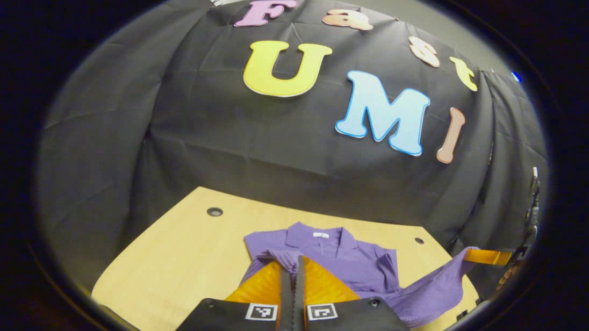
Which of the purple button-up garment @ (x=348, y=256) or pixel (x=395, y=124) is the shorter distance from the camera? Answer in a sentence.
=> That's the purple button-up garment @ (x=348, y=256).
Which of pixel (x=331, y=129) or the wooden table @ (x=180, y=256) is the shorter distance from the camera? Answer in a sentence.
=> That's the wooden table @ (x=180, y=256).
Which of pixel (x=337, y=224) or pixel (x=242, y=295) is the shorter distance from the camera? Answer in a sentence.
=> That's pixel (x=242, y=295).
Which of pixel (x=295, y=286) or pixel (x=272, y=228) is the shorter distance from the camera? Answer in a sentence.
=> That's pixel (x=295, y=286).
